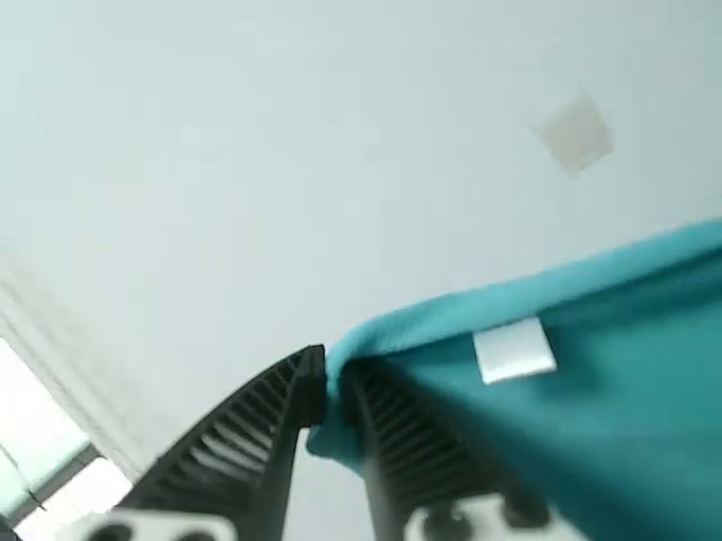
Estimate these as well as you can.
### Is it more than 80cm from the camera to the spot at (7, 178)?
no

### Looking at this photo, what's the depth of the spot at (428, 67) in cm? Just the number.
52.2

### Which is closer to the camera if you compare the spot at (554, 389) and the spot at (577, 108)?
spot at (554, 389)

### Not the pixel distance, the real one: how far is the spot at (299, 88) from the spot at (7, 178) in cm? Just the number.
36.3

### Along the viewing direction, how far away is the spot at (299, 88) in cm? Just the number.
54.0

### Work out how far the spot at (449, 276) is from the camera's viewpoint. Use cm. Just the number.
53.7

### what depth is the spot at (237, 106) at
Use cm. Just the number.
55.1

